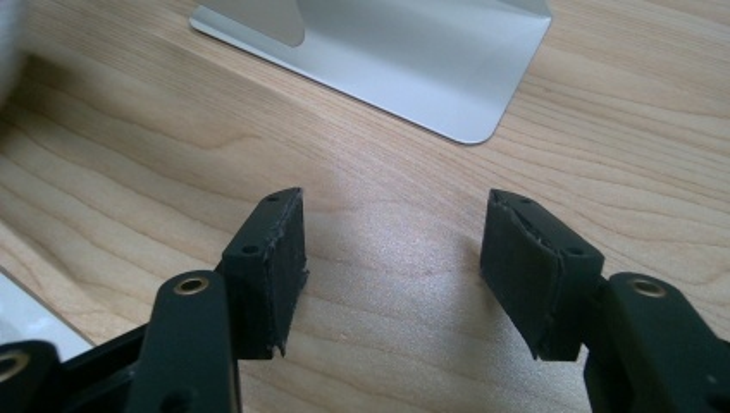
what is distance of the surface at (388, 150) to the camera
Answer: 12.8 cm
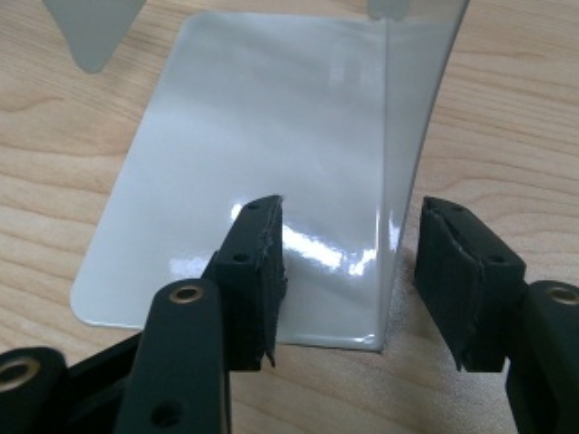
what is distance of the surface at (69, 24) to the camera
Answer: 15.5 cm
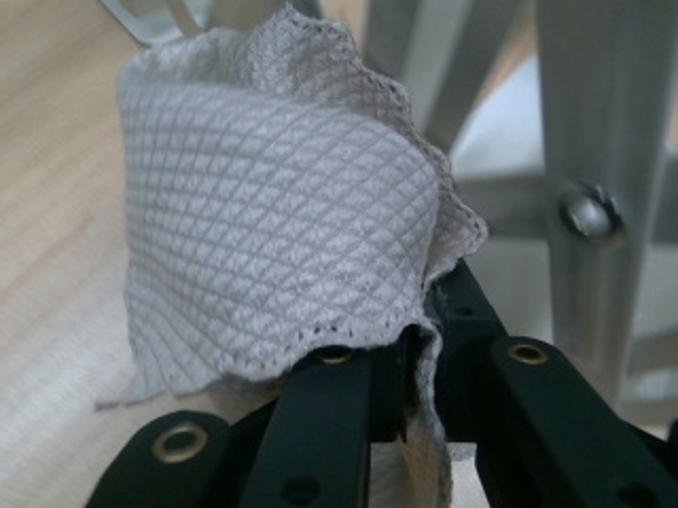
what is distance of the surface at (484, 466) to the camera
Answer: 7.5 cm
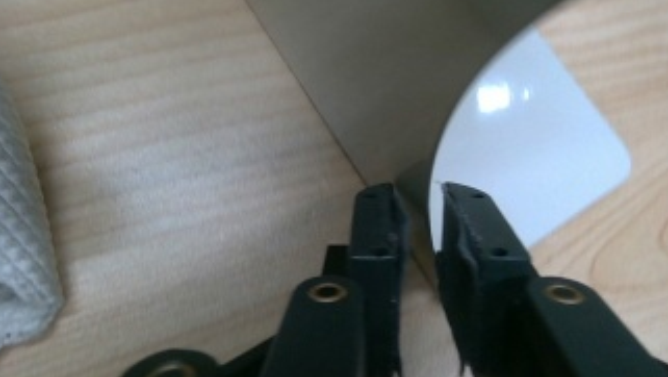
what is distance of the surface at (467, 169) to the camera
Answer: 12.3 cm
